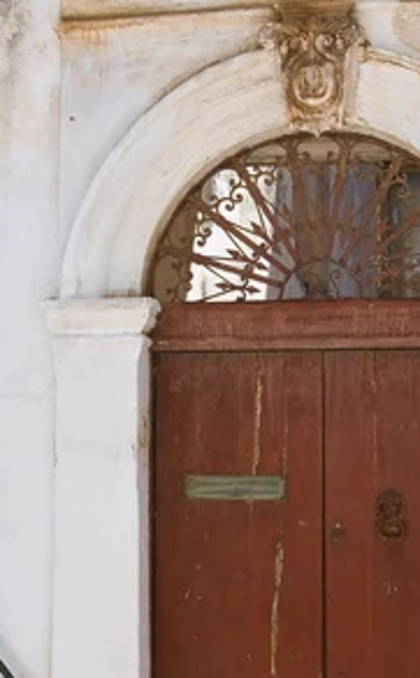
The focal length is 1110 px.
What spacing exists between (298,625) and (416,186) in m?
3.07

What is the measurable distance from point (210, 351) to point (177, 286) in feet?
0.97

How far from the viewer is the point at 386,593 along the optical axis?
4.05 m

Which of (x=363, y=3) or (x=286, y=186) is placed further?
(x=286, y=186)

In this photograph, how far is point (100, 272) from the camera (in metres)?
4.18

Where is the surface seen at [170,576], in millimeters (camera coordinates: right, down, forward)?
(-153, 909, 4201)

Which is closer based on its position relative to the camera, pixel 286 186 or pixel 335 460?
pixel 335 460

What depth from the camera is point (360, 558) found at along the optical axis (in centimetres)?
408

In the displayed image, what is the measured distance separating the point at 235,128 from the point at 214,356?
85 cm

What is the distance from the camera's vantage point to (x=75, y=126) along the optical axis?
432 centimetres

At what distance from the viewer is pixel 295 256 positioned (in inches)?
167

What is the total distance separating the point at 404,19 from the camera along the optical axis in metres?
4.16

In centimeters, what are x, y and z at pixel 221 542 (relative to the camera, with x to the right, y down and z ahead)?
(4, 77, 420)

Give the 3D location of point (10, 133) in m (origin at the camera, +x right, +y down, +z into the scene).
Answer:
(-0.75, -0.77, 4.38)

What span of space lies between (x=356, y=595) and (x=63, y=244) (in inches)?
67.1

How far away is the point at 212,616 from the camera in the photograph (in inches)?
164

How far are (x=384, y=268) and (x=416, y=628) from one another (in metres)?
1.37

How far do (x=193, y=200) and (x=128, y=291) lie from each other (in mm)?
476

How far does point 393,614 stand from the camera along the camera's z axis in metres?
4.03

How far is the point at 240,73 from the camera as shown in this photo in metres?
4.21
